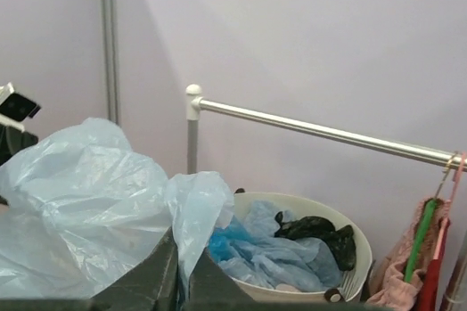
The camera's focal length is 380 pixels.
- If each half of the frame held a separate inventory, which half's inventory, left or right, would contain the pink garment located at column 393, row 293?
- right
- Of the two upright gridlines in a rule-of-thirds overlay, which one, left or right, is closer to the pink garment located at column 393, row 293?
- right
